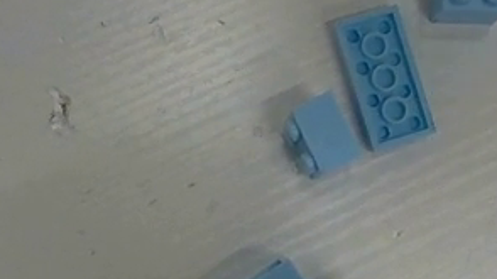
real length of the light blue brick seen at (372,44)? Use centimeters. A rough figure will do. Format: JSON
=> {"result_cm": 3}
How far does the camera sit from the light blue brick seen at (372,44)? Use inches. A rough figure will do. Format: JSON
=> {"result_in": 6}
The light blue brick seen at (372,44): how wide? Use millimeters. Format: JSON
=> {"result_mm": 16}
